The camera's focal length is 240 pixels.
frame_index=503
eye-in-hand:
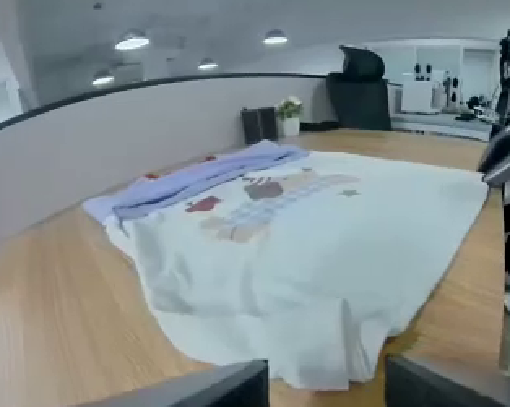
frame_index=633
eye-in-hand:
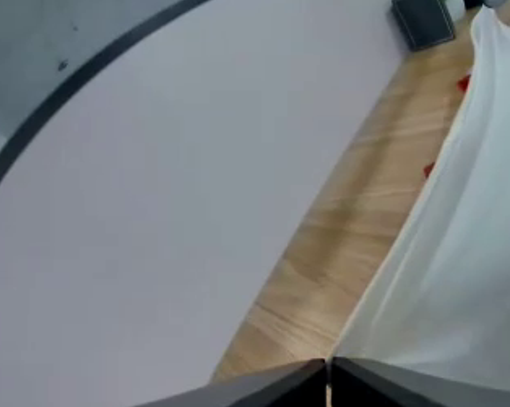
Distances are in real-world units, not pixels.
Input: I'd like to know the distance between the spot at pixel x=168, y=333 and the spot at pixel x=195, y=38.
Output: ~26.0 cm
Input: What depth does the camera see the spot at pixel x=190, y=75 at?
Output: ~21.3 cm
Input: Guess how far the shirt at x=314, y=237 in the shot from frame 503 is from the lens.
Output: ~23.7 cm
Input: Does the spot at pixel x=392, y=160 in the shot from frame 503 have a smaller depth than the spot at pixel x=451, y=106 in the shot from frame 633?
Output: No
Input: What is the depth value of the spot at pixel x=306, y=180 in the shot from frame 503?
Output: ~40.0 cm
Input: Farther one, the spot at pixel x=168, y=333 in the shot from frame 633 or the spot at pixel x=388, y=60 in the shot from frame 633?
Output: The spot at pixel x=388, y=60 in the shot from frame 633
